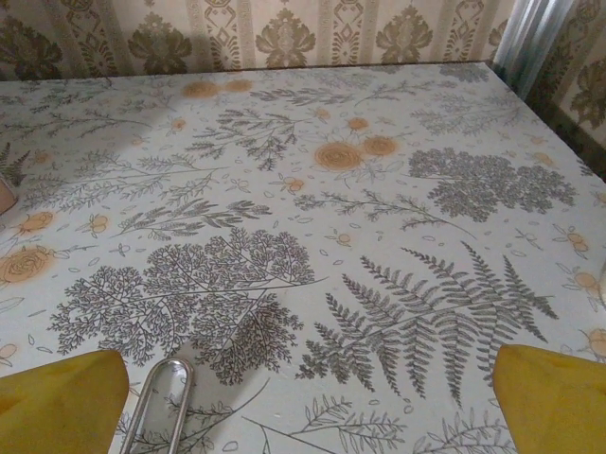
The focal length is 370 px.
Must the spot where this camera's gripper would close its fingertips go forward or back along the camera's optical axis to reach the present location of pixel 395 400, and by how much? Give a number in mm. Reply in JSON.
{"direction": "forward", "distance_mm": 92}

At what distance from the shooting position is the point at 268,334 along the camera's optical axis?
20.9cm

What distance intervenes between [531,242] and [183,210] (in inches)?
9.88

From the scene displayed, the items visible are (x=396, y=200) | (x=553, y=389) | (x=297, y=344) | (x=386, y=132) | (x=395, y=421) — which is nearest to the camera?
(x=553, y=389)

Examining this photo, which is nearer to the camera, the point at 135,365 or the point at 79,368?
the point at 79,368

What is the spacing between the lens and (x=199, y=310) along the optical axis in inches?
8.57

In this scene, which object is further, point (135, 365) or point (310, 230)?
point (310, 230)

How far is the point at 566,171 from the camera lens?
12.27 inches

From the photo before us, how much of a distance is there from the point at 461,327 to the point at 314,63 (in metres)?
0.36

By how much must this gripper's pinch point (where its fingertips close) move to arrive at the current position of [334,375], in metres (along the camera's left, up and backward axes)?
(-0.014, -0.042, -0.100)

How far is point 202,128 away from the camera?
347 millimetres

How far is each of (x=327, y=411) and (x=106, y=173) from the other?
0.25 m

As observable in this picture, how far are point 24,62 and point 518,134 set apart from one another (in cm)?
52.7

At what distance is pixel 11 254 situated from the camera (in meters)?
0.24

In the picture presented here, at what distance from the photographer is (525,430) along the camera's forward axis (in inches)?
3.25

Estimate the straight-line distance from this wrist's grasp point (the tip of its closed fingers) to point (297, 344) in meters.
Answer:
0.12

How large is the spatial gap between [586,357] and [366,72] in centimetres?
35.1

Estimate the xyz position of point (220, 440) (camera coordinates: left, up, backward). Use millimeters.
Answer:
(40, -100, -172)

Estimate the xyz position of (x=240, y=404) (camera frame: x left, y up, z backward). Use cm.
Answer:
(3.2, -8.9, -18.3)

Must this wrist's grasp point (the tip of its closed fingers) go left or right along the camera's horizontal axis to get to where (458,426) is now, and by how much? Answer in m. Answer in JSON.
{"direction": "right", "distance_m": 0.073}

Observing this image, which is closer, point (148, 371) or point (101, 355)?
point (101, 355)

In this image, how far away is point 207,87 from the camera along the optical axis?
15.72 inches

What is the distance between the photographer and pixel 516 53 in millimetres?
443

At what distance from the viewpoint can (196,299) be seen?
0.22m

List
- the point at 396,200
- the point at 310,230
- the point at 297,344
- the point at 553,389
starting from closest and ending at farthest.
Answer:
the point at 553,389 < the point at 297,344 < the point at 310,230 < the point at 396,200

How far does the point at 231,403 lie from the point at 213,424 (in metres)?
0.01

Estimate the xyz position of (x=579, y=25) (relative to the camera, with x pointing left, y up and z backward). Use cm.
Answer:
(-28.8, 21.2, -38.5)
